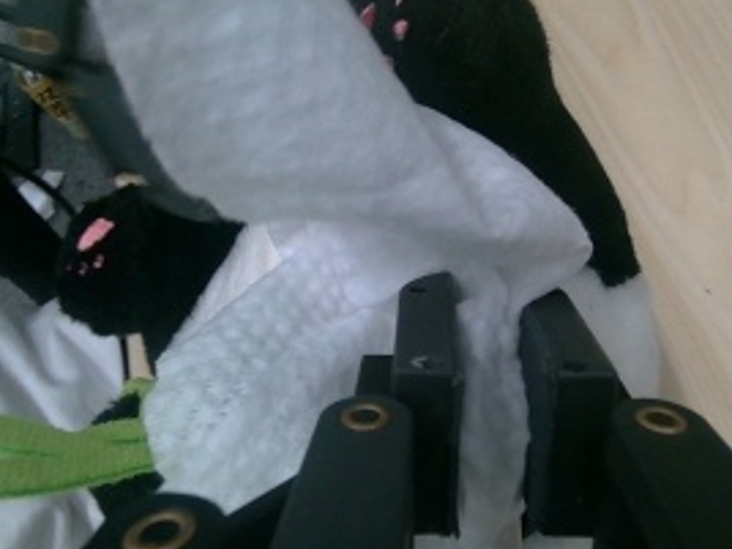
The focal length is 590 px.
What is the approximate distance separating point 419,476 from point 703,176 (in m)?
0.212

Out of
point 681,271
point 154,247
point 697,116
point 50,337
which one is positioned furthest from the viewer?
point 50,337

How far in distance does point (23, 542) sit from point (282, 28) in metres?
0.285

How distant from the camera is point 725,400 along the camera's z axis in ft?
0.648

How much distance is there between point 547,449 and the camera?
7.5cm

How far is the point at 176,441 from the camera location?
4.08 inches

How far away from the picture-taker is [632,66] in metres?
0.257

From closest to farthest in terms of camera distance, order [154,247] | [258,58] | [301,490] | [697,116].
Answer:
[301,490], [258,58], [154,247], [697,116]

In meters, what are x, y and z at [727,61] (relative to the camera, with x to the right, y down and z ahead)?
(0.159, -0.094, 0.247)

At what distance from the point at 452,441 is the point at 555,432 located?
0.044ft

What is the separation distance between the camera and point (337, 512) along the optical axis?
56mm

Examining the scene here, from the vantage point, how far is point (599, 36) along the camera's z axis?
26.7cm

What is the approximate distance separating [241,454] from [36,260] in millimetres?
446

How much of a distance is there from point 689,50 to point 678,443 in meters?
0.250

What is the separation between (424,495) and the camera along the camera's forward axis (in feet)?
0.255

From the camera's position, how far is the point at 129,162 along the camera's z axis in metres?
0.131

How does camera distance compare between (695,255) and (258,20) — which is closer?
(258,20)

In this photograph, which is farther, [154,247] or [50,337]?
[50,337]

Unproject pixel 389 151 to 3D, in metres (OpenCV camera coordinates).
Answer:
(0.004, -0.018, 0.088)

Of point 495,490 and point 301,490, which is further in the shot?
point 495,490

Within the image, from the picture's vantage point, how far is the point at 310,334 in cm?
10.7

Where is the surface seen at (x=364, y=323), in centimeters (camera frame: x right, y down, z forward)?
(0.0, 0.9, 10.6)

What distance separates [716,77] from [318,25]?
234 millimetres
